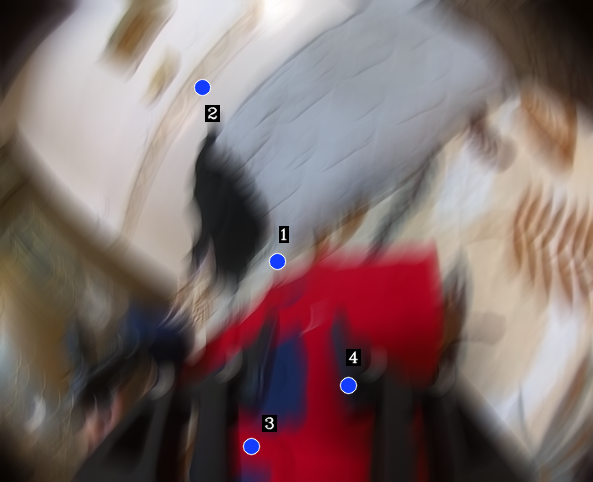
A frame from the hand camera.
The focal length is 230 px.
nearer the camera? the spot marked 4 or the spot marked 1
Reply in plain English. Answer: Of the spot marked 4 and the spot marked 1, the camera is closer to the spot marked 4.
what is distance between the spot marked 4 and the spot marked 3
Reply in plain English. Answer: A string stretched from the spot marked 4 to the spot marked 3 would measure 25.7 cm.
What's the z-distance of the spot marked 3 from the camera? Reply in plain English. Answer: Seen from the camera, the spot marked 3 lies at a depth of 21.5 cm.
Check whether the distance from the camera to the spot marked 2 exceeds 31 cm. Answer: Yes.
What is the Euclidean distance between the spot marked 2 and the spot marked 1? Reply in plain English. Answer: The distance of the spot marked 2 from the spot marked 1 is about 71.4 cm.
